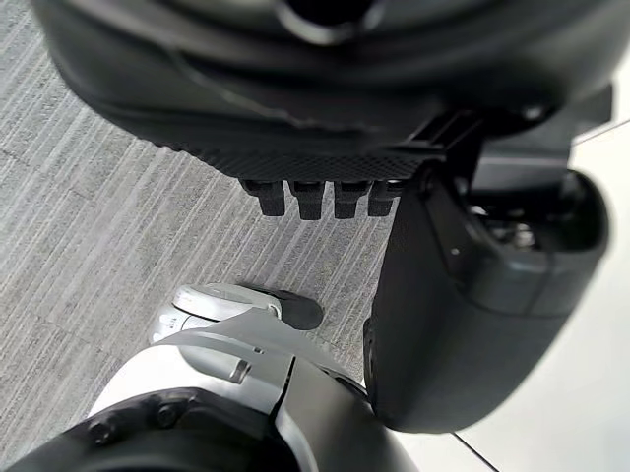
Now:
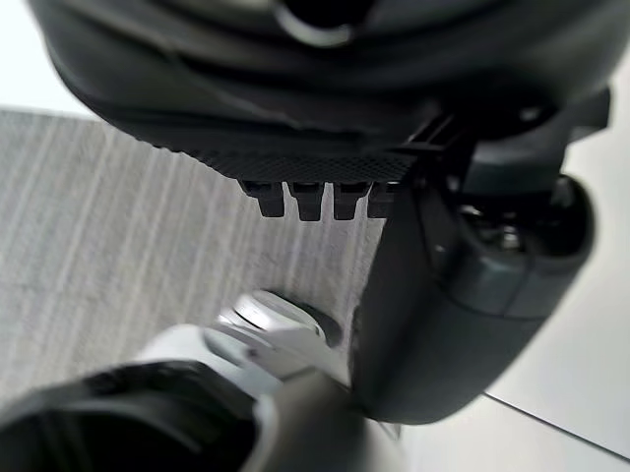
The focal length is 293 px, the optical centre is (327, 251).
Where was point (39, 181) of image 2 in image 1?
hidden
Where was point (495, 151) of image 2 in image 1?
moved
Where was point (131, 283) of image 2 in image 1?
[126, 192]
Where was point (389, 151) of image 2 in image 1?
on the gripper
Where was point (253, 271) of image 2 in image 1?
[256, 228]
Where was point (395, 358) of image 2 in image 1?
on the gripper
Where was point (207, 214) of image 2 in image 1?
hidden
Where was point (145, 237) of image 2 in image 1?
[155, 149]
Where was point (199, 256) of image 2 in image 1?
[206, 191]
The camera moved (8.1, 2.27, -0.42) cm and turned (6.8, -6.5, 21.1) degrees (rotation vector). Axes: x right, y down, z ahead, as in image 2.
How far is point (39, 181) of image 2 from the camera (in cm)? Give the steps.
In image 1: hidden, so can't triangulate
Depth ≈ 62.7 cm
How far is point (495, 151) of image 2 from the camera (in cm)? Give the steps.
In image 1: it moved, so can't triangulate
Depth ≈ 4.8 cm
